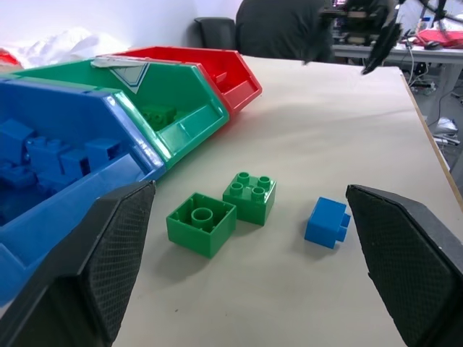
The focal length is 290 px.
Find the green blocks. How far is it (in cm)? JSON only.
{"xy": [201, 223], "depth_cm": 17.3}
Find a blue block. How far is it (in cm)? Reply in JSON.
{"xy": [327, 222], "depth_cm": 18.0}
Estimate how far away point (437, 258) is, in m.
0.060
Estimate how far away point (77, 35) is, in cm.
66.7
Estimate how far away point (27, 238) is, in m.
0.132
